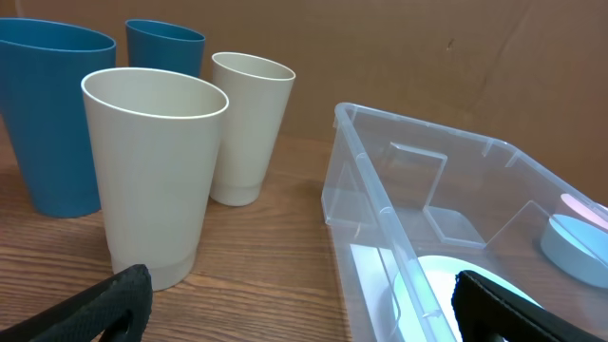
1. Lateral shift needed to align the end effector with the blue cup at <53, 52>, in inches?
Left: 7.2 inches.
2. How far in front of the tool tip does the blue cup at <53, 52> sit along the approach axis, ignoring sideways offset, in inches?
6.5 inches.
